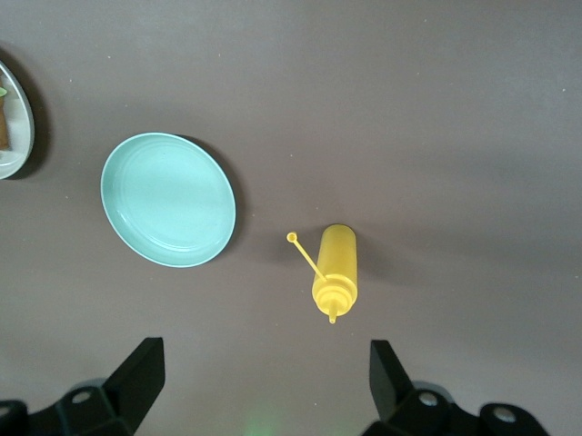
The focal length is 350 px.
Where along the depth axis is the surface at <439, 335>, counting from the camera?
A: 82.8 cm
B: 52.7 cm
B: 52.7 cm
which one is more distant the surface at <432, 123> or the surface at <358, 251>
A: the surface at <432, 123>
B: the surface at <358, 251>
B: the surface at <358, 251>
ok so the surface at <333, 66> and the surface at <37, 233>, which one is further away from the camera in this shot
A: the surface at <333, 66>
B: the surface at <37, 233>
B: the surface at <37, 233>
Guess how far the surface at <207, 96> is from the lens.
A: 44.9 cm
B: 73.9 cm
A: 44.9 cm
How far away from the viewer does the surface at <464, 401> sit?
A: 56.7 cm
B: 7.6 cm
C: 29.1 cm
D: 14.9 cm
A: 56.7 cm
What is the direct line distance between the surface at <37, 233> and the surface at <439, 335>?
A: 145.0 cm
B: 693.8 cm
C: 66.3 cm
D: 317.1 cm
C: 66.3 cm
